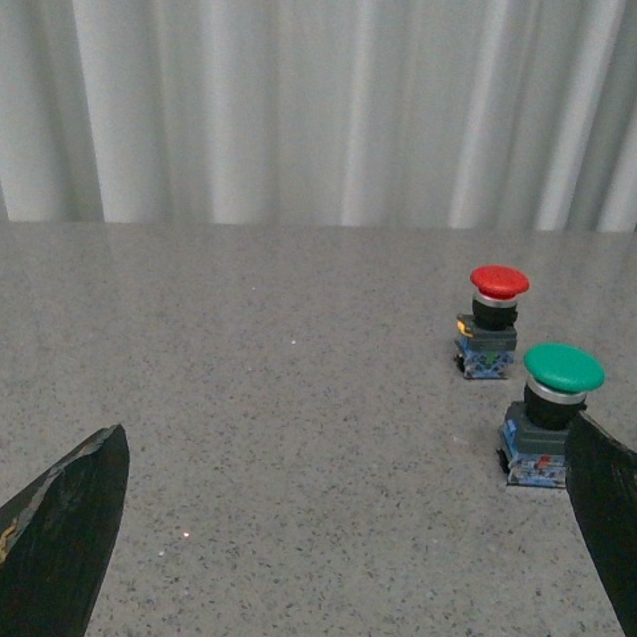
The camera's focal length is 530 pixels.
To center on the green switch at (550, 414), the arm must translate right.
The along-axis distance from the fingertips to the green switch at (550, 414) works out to 13.5 centimeters.
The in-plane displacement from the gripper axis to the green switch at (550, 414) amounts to 12.6 centimeters right and 10.6 centimeters down.
